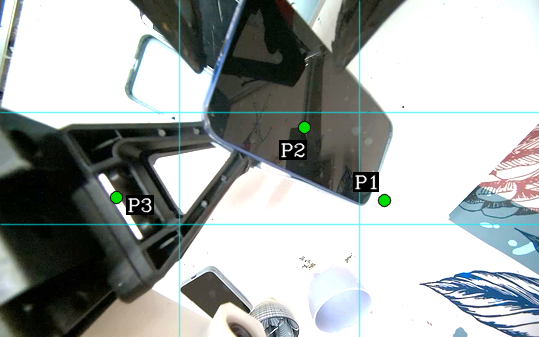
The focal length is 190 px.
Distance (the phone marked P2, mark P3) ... 10 cm.
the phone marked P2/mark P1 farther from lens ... Mark P1.
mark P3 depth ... 7 cm.
